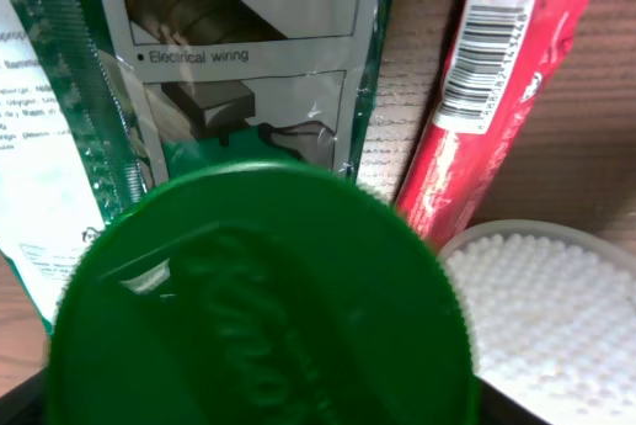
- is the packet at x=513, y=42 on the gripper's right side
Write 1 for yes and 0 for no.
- 1
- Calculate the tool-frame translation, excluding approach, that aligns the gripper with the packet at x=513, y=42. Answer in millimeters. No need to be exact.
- 62 mm right and 69 mm up.
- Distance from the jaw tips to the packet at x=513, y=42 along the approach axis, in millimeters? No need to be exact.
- 35 mm.
